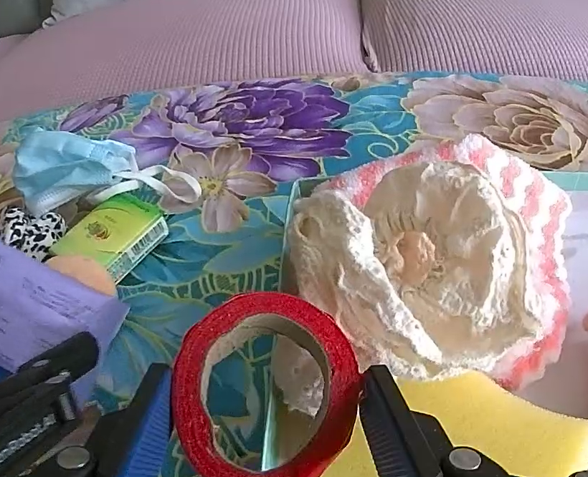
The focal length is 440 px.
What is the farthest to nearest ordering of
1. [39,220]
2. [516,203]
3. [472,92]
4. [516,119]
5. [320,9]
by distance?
[320,9] > [472,92] > [516,119] > [39,220] > [516,203]

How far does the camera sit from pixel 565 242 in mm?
220

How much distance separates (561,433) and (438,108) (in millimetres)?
269

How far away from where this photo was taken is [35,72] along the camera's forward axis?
547 mm

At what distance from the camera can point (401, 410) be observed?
95 millimetres

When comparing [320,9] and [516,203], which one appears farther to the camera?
[320,9]

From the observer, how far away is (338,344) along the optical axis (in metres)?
0.119

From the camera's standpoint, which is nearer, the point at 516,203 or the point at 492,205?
the point at 492,205

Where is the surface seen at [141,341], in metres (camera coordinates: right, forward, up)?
(-0.080, 0.217, -0.054)

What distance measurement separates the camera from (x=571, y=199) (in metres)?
0.225

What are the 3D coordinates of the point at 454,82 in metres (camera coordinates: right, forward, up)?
(0.145, 0.359, 0.140)

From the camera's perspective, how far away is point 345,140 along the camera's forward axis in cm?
31.2

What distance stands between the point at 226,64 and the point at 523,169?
347mm

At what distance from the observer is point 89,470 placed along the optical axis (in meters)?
0.069

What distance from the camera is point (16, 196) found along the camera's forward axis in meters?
0.324

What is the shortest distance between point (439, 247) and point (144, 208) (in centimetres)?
18.6

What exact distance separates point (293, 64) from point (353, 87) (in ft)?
0.342

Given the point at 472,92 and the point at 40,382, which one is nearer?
the point at 40,382

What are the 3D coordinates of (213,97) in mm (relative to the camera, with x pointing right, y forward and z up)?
(-72, 385, 130)

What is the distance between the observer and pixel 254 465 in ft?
0.562

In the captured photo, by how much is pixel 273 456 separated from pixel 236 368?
2.36 inches

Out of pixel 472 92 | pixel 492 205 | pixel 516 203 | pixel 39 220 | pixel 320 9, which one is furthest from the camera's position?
pixel 320 9

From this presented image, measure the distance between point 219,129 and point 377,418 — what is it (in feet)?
0.952
